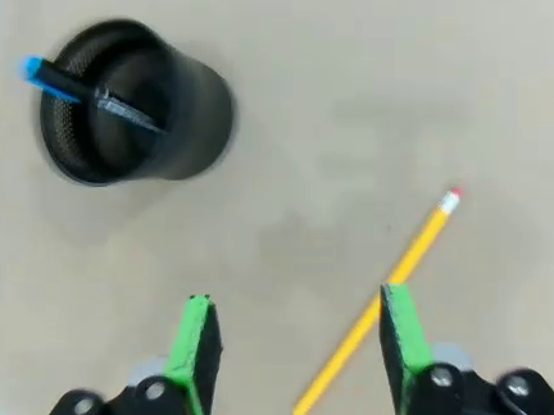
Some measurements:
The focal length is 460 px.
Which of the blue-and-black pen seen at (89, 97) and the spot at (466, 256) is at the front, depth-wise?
the blue-and-black pen seen at (89, 97)
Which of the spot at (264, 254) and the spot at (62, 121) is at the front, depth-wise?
the spot at (62, 121)
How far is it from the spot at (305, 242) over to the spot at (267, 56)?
about 12.1 cm
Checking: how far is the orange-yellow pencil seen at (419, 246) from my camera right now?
about 27.8 cm
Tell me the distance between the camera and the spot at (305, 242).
about 29.2 cm
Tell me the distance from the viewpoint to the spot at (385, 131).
about 27.8 cm
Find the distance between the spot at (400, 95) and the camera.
about 27.4 cm
